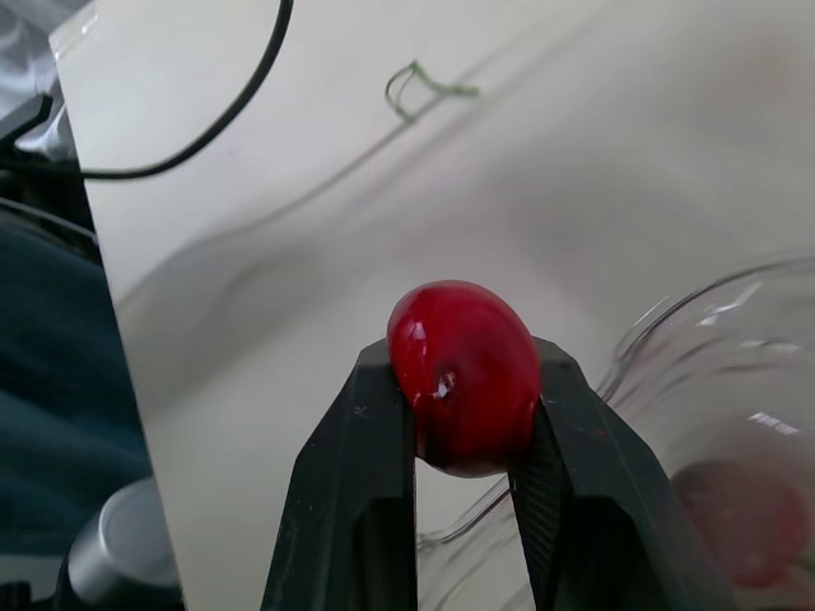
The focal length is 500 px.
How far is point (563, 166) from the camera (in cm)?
20.5
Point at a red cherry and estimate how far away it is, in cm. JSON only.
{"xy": [465, 362], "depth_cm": 6.7}
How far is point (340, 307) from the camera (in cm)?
21.5
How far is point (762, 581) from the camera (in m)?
0.120
